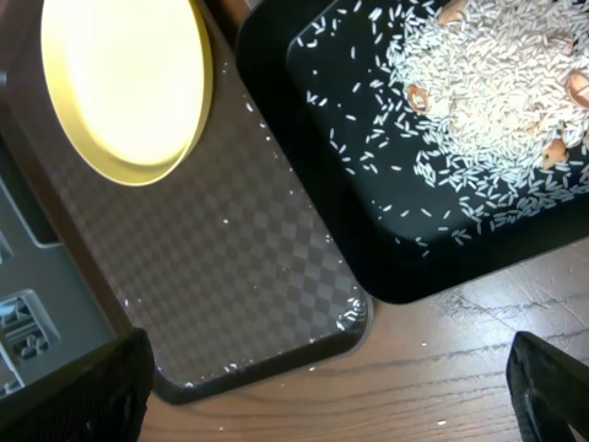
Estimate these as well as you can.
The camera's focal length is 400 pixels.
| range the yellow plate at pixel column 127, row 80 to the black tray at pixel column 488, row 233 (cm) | 30.2 |
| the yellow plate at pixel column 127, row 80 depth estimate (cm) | 33.7 |
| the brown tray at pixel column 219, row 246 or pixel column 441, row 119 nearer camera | pixel column 441, row 119 |
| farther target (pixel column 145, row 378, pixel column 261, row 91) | pixel column 261, row 91 |
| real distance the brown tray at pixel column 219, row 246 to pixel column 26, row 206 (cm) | 24.2 |
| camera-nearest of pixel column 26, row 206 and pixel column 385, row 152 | pixel column 385, row 152 |
